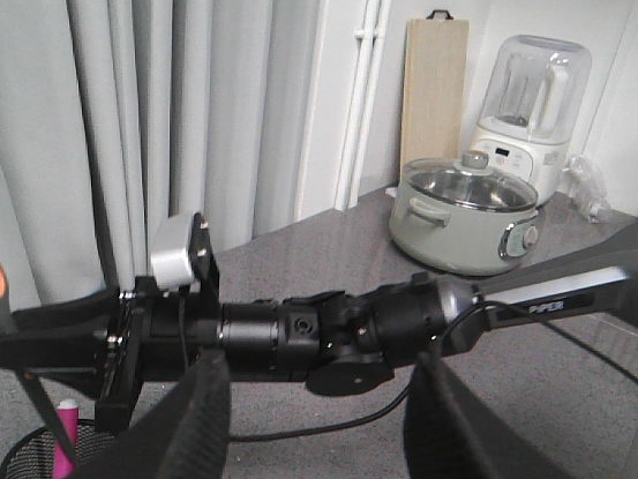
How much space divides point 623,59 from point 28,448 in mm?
1343

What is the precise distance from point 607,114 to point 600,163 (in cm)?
11.4

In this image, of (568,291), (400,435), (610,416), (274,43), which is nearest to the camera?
(568,291)

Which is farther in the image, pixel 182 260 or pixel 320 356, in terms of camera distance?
pixel 320 356

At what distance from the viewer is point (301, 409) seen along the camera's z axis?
0.651m

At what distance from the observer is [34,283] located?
27.23 inches

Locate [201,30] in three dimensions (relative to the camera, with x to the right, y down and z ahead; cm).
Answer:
(-15.4, -27.4, 74.6)

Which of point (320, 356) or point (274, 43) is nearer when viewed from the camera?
point (320, 356)

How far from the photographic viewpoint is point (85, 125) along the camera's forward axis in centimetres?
69.4

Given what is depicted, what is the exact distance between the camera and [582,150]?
1.372 meters

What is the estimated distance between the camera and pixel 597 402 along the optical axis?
2.398 ft

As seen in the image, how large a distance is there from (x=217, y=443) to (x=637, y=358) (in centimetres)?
87.8

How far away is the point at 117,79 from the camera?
26.97 inches

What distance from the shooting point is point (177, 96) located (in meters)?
0.784

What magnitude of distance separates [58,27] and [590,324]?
831mm

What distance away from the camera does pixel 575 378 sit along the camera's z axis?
2.522 ft

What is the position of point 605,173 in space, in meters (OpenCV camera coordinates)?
(0.681, -0.157, 1.356)

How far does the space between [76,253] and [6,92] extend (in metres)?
0.226

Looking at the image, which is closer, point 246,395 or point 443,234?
point 246,395

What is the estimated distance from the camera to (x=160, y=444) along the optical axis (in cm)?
7.8

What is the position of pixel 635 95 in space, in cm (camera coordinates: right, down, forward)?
(70.6, -32.2, 127.2)

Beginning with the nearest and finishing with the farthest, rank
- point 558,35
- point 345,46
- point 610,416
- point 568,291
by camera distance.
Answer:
1. point 568,291
2. point 610,416
3. point 345,46
4. point 558,35

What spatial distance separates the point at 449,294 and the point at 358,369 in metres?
0.082
